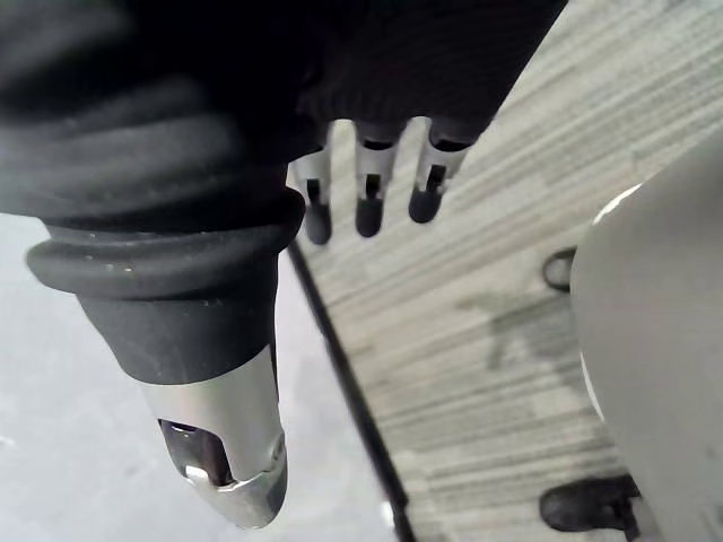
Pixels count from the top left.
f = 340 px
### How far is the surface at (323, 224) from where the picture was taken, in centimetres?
17.1 centimeters.

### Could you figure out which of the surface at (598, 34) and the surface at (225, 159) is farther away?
The surface at (598, 34).

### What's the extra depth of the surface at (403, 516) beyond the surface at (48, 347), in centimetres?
30.2 centimeters.

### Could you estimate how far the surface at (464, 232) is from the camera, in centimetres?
56.8 centimeters.

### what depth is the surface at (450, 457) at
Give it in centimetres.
58.7 centimeters.

